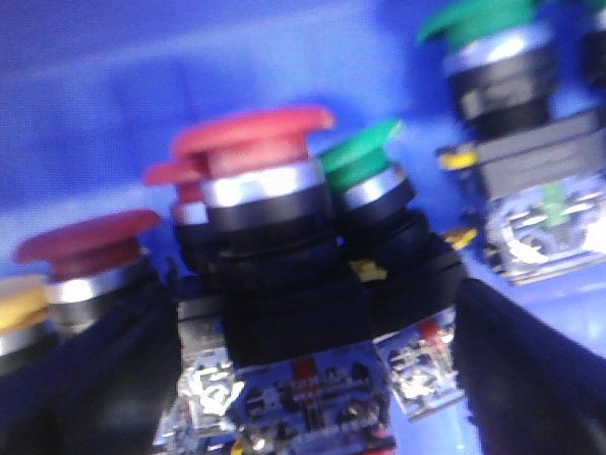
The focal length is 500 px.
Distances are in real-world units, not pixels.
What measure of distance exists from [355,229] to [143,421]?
68 millimetres

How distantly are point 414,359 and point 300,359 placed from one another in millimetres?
42

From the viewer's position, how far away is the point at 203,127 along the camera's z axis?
101 mm

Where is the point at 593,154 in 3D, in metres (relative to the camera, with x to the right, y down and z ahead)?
(0.076, -0.019, 0.129)

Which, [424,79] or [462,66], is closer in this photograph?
[462,66]

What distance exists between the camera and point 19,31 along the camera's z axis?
15.3 cm

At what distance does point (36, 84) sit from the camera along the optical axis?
158 millimetres

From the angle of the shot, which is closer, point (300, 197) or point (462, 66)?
point (300, 197)

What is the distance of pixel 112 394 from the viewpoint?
0.273 feet

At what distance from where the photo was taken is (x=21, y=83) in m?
0.158

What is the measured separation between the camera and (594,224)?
13.2 centimetres

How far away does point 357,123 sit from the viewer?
0.158 m

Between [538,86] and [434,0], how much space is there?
1.82 inches

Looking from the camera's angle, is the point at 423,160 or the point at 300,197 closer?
the point at 300,197

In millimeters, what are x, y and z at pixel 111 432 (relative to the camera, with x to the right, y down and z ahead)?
(-31, 33, 84)

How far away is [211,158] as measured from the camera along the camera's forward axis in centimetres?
10.7

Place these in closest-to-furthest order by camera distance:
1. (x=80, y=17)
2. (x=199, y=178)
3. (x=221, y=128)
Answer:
(x=221, y=128)
(x=199, y=178)
(x=80, y=17)

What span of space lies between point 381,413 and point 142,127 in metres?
0.111

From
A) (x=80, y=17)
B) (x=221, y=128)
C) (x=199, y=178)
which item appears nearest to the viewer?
(x=221, y=128)

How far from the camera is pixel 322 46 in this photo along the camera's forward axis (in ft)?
0.512

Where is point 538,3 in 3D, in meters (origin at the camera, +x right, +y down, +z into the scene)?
(0.061, -0.058, 0.126)

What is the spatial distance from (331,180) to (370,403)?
0.181ft

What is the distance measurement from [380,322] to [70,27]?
0.421ft
